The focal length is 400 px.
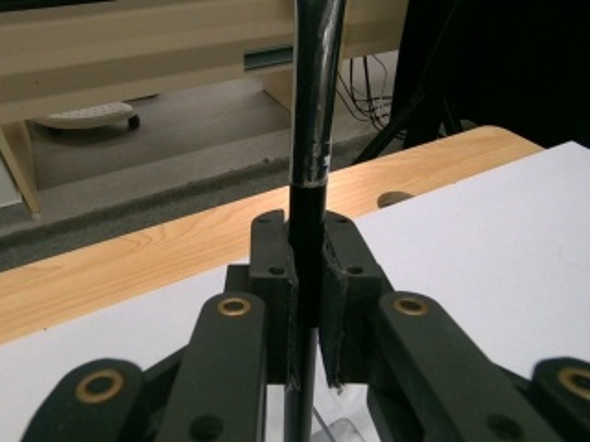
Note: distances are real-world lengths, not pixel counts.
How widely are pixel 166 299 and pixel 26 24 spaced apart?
105.9cm

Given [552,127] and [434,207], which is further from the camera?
[552,127]

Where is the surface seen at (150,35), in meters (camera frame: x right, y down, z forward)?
(-0.429, -0.550, 1.147)

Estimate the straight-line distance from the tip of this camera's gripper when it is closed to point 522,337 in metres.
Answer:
0.252

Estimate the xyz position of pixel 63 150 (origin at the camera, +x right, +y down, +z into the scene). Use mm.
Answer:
(-952, -292, 1562)

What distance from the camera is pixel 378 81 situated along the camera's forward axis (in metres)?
1.972

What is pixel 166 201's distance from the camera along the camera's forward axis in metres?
1.357

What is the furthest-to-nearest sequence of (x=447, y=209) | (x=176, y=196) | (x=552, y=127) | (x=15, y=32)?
(x=176, y=196) > (x=552, y=127) > (x=15, y=32) > (x=447, y=209)

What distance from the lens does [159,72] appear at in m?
1.229

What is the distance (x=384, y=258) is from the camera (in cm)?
34.4

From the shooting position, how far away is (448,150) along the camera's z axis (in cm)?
52.7

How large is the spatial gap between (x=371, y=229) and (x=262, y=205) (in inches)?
4.58

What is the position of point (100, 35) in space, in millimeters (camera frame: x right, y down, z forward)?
(-548, -523, 1077)

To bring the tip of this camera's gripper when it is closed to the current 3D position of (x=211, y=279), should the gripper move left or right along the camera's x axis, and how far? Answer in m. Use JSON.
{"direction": "left", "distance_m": 0.066}

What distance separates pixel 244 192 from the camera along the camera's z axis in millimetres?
1424

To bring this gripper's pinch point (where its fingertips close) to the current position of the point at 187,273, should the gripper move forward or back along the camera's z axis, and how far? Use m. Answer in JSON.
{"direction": "forward", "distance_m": 0.229}

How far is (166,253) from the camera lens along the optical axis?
35.8cm

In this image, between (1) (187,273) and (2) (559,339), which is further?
(1) (187,273)

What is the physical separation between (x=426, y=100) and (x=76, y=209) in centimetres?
124.9

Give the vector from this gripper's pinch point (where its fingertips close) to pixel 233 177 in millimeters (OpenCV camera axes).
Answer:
(-232, -169, 1369)

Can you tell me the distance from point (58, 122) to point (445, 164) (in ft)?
5.125

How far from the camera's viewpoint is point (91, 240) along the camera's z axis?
120.1cm

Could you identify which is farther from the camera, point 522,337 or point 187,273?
point 187,273

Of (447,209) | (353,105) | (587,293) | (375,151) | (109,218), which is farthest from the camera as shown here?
(353,105)

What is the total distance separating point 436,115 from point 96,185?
1.243 metres

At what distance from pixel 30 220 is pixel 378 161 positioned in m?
1.231

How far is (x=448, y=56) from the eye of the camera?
1.303 m
